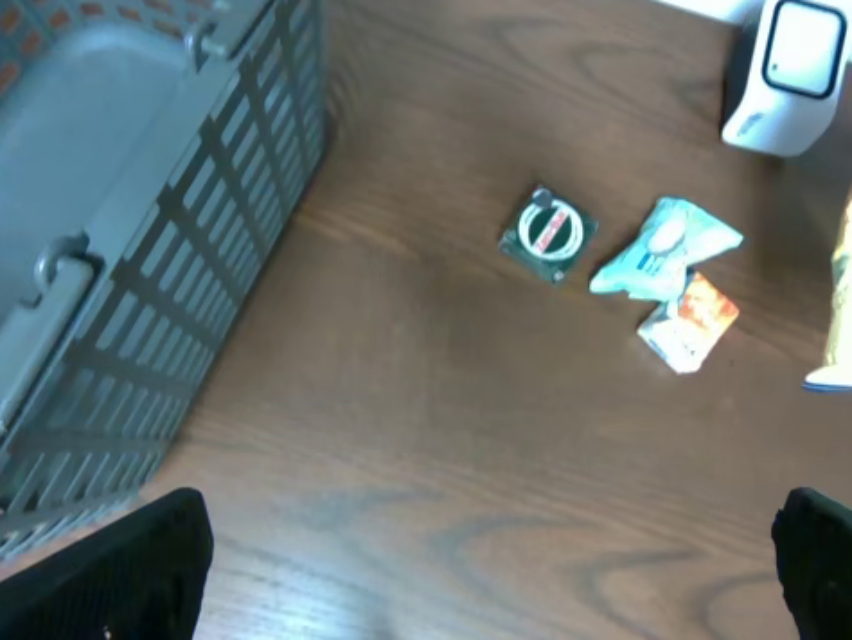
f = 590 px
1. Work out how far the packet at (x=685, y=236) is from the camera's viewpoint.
about 19.4 inches
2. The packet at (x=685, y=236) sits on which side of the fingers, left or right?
right
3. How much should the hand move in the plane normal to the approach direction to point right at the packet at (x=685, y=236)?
right: 6.6 inches and down: 3.3 inches
